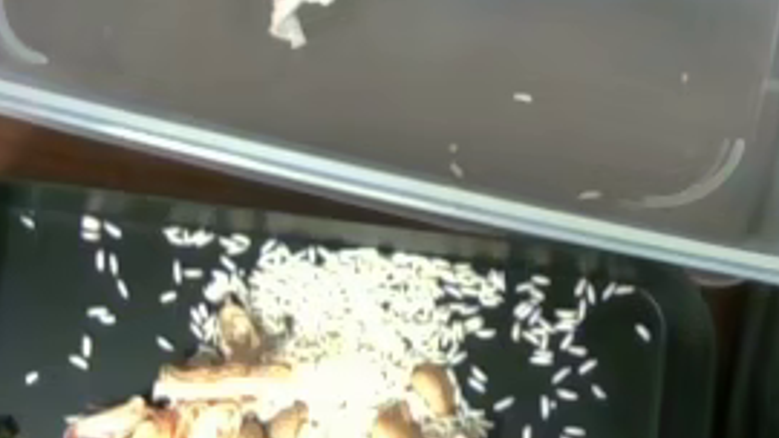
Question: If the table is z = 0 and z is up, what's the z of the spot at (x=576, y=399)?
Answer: Around 0.0 inches.

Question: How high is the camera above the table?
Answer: Around 12.7 inches.

